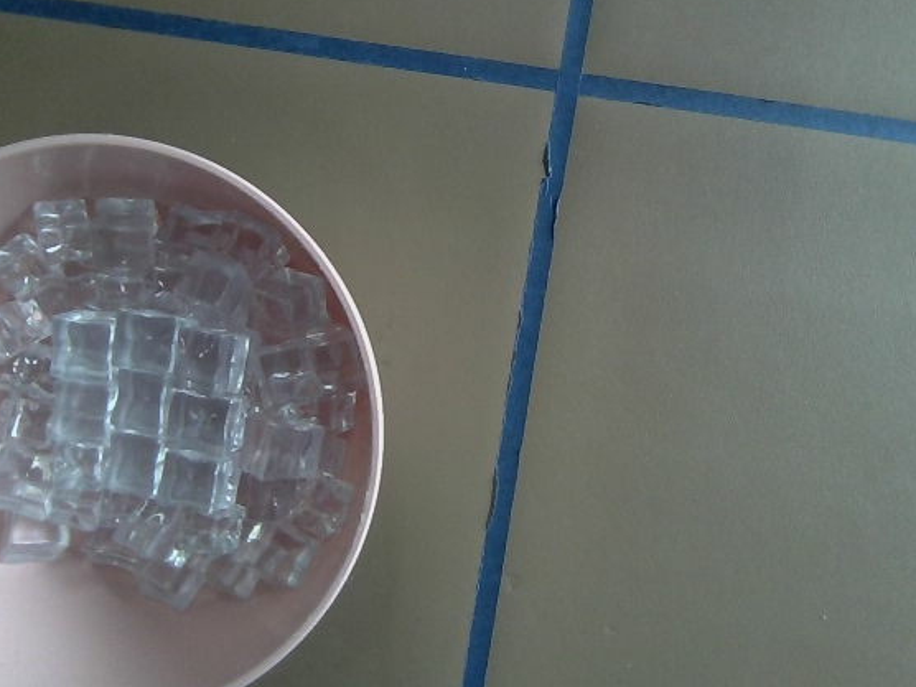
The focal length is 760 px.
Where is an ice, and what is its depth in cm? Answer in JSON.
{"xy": [15, 264], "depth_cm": 30.4}
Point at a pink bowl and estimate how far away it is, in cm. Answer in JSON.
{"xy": [63, 630], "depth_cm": 30.1}
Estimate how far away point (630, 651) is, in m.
0.351
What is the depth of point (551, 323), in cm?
35.0
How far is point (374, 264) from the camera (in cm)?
35.1
